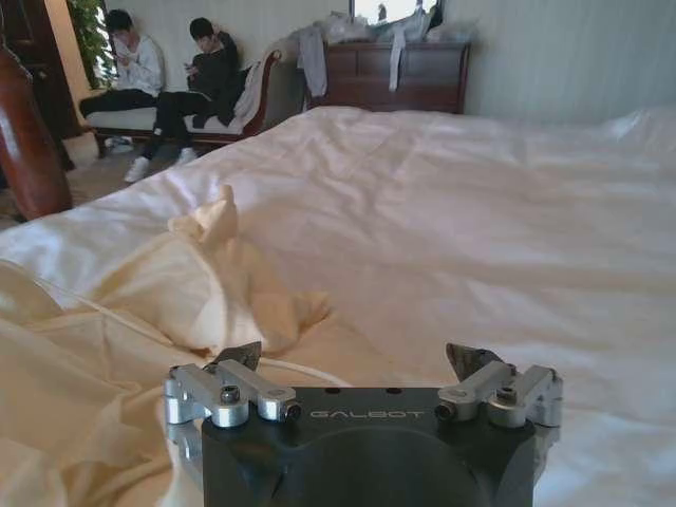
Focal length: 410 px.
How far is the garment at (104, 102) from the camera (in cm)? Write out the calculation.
Actual size ≈ 60.7 cm
Edge pixels: (79, 106), (151, 95)
Size in the image = √((151 − 79)² + (106 − 95)²) = 73 px
Distance from the camera = focal length × actual size ÷ size in the image = 410 × 60.7 ÷ 73 = 340.9 cm
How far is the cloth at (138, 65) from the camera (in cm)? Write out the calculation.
Actual size ≈ 39.6 cm
Edge pixels: (118, 66), (162, 65)
Size in the image = √((162 − 118)² + (66 − 65)²) = 44 px
Distance from the camera = focal length × actual size ÷ size in the image = 410 × 39.6 ÷ 44 = 369.0 cm
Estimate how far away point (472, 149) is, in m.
1.056
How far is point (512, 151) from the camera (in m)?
1.057
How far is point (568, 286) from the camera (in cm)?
45.3
